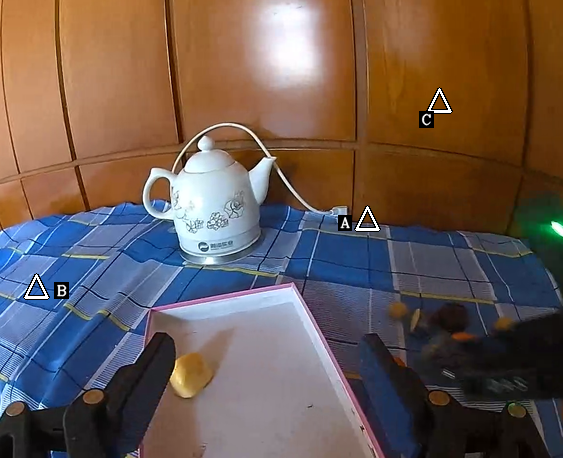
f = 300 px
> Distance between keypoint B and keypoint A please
around 70.3 centimetres
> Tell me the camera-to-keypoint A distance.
around 61.7 centimetres
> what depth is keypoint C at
around 47.3 centimetres
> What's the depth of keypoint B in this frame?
around 42.3 centimetres
